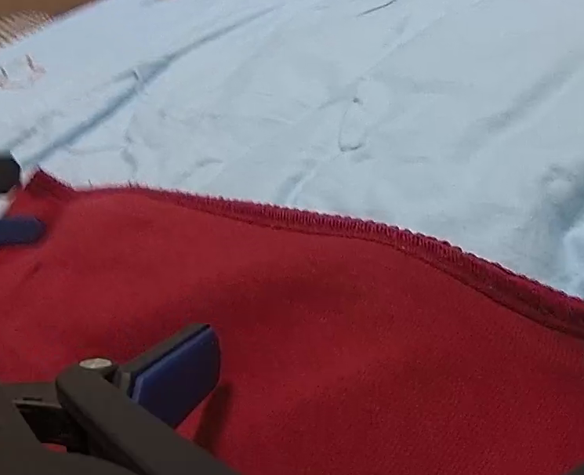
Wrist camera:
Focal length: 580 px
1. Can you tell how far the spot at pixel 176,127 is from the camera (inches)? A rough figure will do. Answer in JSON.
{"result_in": 16}
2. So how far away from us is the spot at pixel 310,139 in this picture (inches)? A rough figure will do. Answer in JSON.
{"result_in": 12}
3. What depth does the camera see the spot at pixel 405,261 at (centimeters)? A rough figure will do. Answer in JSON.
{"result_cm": 17}
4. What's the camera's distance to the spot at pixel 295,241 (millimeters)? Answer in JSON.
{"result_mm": 193}
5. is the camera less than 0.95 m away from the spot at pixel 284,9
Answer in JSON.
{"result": true}
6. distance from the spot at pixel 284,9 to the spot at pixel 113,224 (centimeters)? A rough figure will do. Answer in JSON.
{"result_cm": 45}
